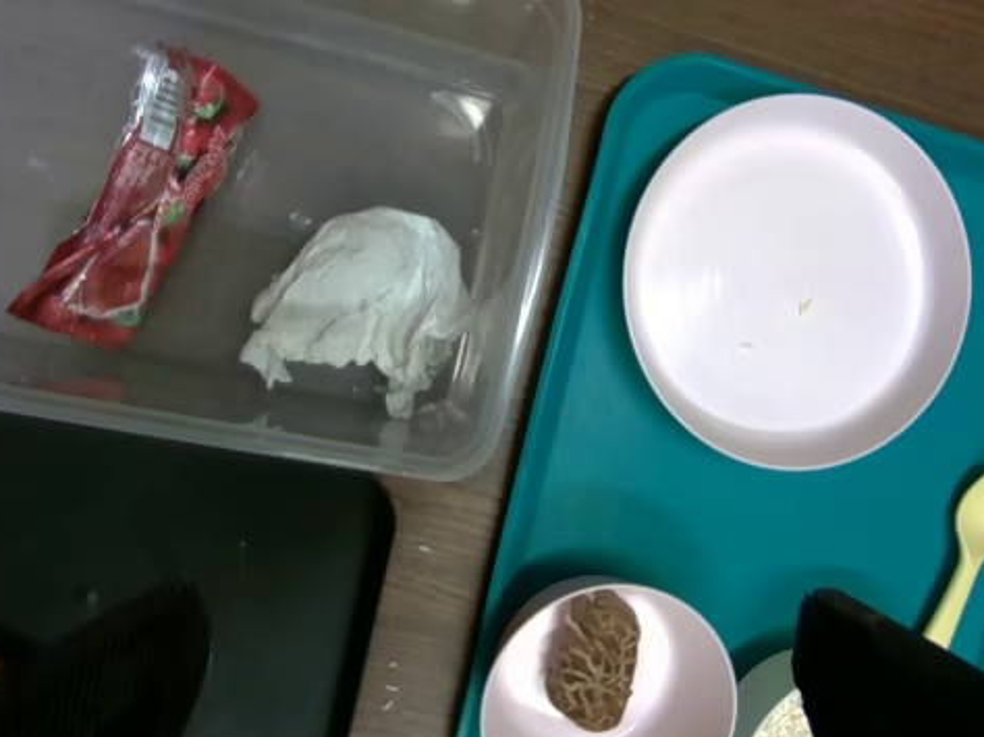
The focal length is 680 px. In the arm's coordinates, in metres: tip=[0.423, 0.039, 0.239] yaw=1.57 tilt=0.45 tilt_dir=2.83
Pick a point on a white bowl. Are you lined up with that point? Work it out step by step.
White bowl: at (684, 686)
Where the gripper would land: (440, 457)
Error right in the image ≈ 0.127 m
Error up in the image ≈ -0.127 m
Image right, in the arm's axes = (cos(yaw), sin(yaw)) = (cos(1.57), sin(1.57)) = (0.001, 1.000)
Image up, in the arm's axes = (-sin(yaw), cos(yaw)) = (-1.000, 0.001)
Move = error right · image right + error up · image up = 0.127 · (0.001, 1.000) + (-0.127) · (-1.000, 0.001) = (0.127, 0.127) m
Goal = tip + move = (0.423, 0.039) + (0.127, 0.127) = (0.550, 0.166) m
Distance to move = √(0.127² + 0.127²) = 0.180 m
Lined up (within 0.02 m)? 0.180 ≥ 0.02, so no
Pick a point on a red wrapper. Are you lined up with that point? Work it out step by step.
Red wrapper: at (90, 297)
Where the gripper would land: (440, 457)
Error right in the image ≈ -0.148 m
Error up in the image ≈ 0.059 m
Image right, in the arm's axes = (cos(yaw), sin(yaw)) = (cos(1.57), sin(1.57)) = (0.001, 1.000)
Image up, in the arm's axes = (-sin(yaw), cos(yaw)) = (-1.000, 0.001)
Move = error right · image right + error up · image up = -0.148 · (0.001, 1.000) + 0.059 · (-1.000, 0.001) = (-0.059, -0.148) m
Goal = tip + move = (0.423, 0.039) + (-0.059, -0.148) = (0.364, -0.109) m
Distance to move = √((-0.059)² + (-0.148)²) = 0.159 m
Lined up (within 0.02 m)? 0.159 ≥ 0.02, so no
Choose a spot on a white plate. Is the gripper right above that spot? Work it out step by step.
White plate: at (800, 273)
Where the gripper would land: (440, 457)
Error right in the image ≈ 0.193 m
Error up in the image ≈ 0.082 m
Image right, in the arm's axes = (cos(yaw), sin(yaw)) = (cos(1.57), sin(1.57)) = (0.001, 1.000)
Image up, in the arm's axes = (-sin(yaw), cos(yaw)) = (-1.000, 0.001)
Move = error right · image right + error up · image up = 0.193 · (0.001, 1.000) + 0.082 · (-1.000, 0.001) = (-0.082, 0.193) m
Goal = tip + move = (0.423, 0.039) + (-0.082, 0.193) = (0.341, 0.232) m
Distance to move = √((-0.082)² + 0.193²) = 0.210 m
Lined up (within 0.02 m)? 0.210 ≥ 0.02, so no
